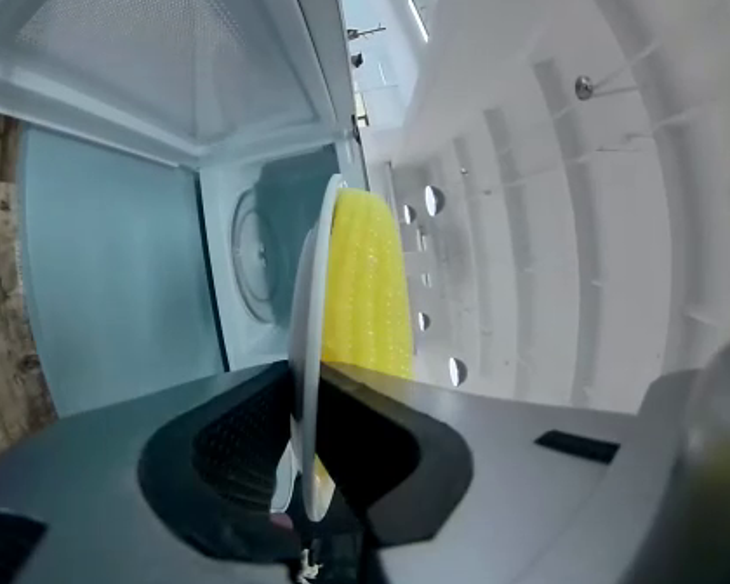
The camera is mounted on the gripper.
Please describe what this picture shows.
A gripper holds a light-coloured plate bearing a yellow object that resembles an ear of corn, in front of an open microwave oven.

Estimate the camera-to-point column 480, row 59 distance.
251.6 centimetres

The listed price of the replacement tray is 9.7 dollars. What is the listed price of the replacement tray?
The listed price of the replacement tray is 9.7 dollars.

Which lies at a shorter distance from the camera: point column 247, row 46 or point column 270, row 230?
Point column 247, row 46

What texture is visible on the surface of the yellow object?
Bumpy rows resembling kernels

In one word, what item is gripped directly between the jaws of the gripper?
Plate

